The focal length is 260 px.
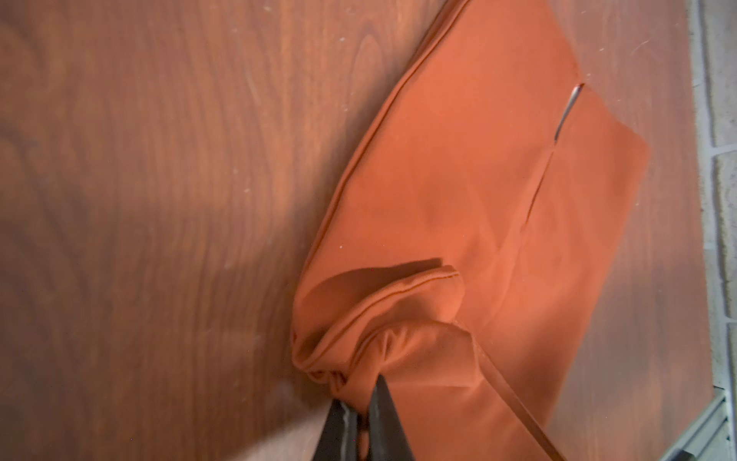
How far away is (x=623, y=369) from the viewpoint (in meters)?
0.260

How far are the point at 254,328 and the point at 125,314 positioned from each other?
0.141ft

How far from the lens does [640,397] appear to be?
0.901 feet

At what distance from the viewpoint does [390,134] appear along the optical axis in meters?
0.135

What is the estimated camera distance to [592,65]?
0.251 m

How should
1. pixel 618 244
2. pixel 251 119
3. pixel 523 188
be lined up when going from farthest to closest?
pixel 618 244 → pixel 523 188 → pixel 251 119

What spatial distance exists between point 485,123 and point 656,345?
0.351 metres

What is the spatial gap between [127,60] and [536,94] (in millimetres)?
243

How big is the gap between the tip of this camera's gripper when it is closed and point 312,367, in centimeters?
2.0

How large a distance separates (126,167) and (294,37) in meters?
0.087

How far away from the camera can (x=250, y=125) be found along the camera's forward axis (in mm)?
111

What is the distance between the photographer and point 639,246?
28.7 centimetres

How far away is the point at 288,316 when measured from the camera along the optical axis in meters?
0.114

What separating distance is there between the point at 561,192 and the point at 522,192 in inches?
2.24

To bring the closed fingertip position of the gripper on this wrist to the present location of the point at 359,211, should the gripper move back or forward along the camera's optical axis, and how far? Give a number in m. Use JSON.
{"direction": "forward", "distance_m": 0.030}

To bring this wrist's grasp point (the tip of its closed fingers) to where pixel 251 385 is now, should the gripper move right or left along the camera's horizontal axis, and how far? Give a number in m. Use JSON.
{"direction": "left", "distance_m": 0.046}

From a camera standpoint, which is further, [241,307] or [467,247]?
[467,247]

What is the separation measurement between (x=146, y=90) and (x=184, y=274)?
0.065m

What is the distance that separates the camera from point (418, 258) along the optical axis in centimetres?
13.2

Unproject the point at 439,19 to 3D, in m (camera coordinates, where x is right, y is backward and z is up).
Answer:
(0.046, -0.154, 0.122)

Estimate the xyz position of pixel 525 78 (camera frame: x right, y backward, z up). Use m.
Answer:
(0.118, -0.188, 0.108)

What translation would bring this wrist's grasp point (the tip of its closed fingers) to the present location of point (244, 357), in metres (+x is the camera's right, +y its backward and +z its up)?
(-0.049, -0.011, 0.004)

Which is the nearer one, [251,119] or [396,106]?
[251,119]

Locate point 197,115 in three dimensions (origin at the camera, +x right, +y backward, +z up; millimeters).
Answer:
(-66, -102, 45)

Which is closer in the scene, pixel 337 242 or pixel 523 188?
pixel 337 242

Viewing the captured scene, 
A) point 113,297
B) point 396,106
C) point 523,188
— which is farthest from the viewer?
point 523,188

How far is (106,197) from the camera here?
8.9 centimetres
